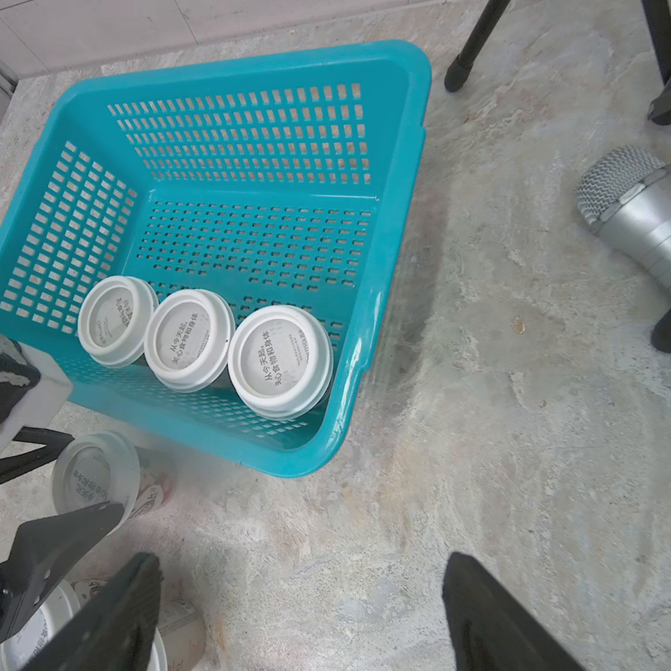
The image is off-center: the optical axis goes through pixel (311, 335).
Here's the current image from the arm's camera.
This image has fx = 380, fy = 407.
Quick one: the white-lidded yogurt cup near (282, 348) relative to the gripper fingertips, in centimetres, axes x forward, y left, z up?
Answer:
16.0, 1.4, 5.4
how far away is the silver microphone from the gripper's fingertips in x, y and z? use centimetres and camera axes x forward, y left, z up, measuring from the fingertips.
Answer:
13.5, -20.5, 13.6
